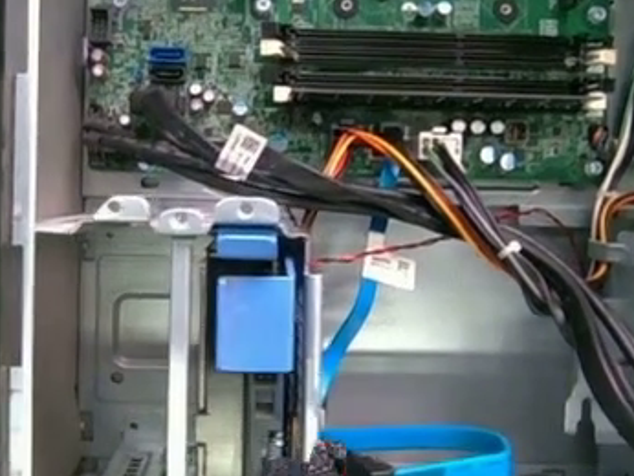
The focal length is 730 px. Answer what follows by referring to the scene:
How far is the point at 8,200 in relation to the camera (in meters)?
0.180

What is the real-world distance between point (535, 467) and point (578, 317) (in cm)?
13.3

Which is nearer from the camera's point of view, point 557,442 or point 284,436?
point 284,436

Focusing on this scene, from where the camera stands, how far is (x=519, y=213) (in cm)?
35.2

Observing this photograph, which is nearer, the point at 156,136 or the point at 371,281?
the point at 371,281

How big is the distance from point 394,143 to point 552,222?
0.336ft

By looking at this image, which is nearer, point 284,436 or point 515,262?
point 284,436

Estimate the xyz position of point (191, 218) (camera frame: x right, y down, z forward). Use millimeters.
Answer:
(-34, -5, 195)

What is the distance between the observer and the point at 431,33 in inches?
13.12

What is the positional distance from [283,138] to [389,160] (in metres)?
0.054

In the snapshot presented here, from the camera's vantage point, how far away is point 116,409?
34.9 cm

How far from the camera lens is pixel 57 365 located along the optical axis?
30.4 cm

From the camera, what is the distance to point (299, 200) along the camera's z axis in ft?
0.926

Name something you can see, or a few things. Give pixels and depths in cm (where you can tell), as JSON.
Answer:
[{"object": "cage", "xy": [255, 319], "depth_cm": 20.0}, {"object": "flat blue data cable", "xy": [433, 465]}]

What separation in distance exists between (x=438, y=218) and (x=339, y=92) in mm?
67

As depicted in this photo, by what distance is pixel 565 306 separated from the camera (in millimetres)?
284

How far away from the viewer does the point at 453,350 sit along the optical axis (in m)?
0.368

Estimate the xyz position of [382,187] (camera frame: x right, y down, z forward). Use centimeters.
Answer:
(2.6, -2.1, 29.8)
